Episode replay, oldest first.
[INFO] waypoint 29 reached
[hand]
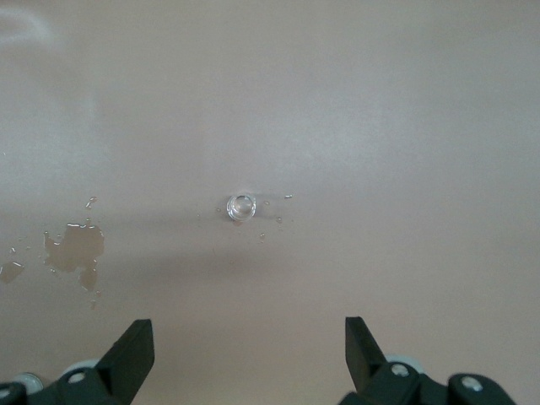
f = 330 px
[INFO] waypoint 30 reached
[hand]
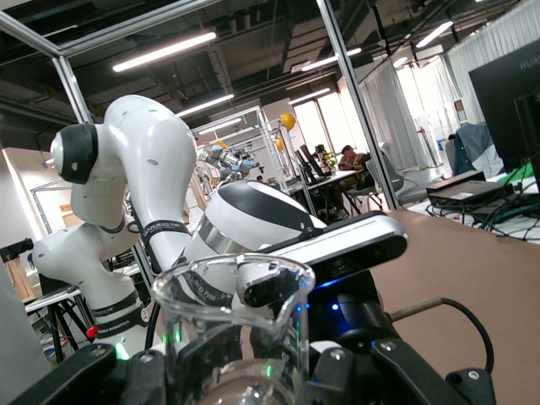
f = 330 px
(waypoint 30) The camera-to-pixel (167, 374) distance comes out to 10 centimeters.
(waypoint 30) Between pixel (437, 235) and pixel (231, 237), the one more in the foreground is pixel (231, 237).
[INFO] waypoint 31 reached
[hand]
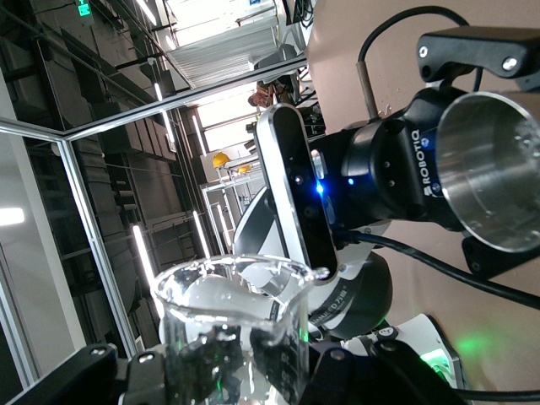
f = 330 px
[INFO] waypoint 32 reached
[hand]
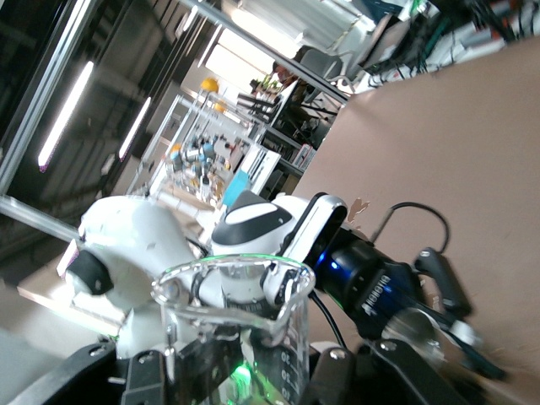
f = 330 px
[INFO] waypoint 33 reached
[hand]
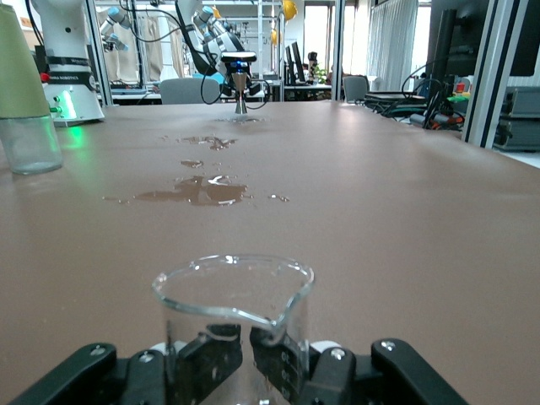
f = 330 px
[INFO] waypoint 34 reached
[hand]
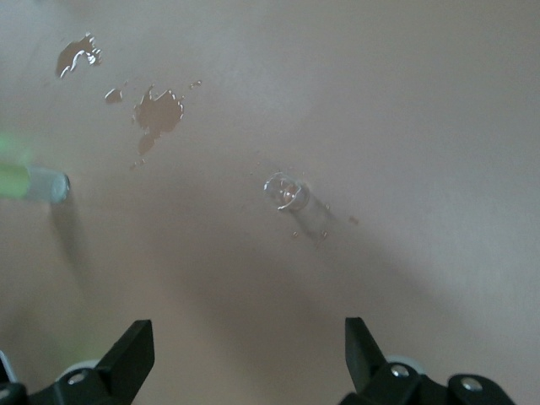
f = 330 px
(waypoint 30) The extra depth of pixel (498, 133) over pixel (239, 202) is 69 centimeters.
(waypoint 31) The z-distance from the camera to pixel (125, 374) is 10 centimeters.
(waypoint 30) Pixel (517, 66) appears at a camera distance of 90 centimeters.
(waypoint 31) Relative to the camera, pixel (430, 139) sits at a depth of 21 centimeters.
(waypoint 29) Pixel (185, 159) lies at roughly 63 centimeters from the camera.
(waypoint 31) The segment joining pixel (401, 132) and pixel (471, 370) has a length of 73 centimeters.
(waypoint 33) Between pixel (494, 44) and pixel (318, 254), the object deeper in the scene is pixel (494, 44).
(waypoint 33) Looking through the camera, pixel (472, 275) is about 24 centimeters away.
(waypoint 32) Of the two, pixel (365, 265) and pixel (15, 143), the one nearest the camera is pixel (365, 265).
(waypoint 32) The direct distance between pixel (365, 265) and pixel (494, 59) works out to 64 centimeters.
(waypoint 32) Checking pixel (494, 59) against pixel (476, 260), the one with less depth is pixel (476, 260).
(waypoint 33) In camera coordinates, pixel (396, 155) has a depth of 60 centimeters.
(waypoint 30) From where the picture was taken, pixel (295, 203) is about 35 centimeters away.
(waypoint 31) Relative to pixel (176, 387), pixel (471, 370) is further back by 62 centimeters.
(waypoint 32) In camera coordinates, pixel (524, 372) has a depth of 37 centimeters.
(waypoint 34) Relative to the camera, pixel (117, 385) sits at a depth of 12 centimeters.
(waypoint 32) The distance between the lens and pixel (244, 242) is 41 centimeters.
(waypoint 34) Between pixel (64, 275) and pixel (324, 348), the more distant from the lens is pixel (64, 275).
